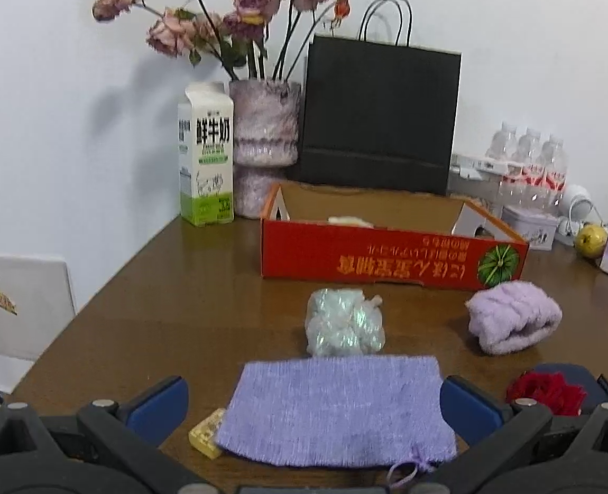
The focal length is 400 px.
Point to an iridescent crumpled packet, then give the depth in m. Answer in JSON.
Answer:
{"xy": [344, 321], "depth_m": 0.281}

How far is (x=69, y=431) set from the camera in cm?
7.9

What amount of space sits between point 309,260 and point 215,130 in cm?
29.0

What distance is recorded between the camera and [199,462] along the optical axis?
0.668 feet

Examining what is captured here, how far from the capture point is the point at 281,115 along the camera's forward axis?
619 mm

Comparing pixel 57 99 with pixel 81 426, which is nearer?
pixel 81 426

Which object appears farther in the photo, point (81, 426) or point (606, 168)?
point (606, 168)

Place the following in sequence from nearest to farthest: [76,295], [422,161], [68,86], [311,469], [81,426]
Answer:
[81,426]
[311,469]
[422,161]
[68,86]
[76,295]

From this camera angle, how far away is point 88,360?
0.929 feet

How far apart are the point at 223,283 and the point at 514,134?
632 millimetres

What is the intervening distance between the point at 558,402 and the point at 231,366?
240mm

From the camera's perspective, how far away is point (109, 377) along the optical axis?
267 mm

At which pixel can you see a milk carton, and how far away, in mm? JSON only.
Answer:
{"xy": [206, 155], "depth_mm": 598}

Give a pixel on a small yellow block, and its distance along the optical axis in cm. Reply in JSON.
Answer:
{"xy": [207, 433], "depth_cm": 21.0}

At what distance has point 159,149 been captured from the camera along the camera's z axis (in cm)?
75.1

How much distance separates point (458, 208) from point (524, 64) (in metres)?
0.375

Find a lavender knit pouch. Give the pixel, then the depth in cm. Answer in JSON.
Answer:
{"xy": [337, 409], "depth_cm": 23.7}

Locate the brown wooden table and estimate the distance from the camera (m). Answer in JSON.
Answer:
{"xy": [190, 310], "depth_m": 0.374}

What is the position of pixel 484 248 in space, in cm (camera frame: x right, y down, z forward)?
(21.1, -0.1, 43.1)

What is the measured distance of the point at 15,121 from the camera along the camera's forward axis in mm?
716

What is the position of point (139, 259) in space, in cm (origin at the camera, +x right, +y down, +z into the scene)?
(-21.4, 1.4, 48.6)

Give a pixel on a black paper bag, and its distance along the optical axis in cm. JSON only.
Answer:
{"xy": [378, 115], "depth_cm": 62.1}

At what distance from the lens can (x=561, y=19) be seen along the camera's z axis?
2.029ft
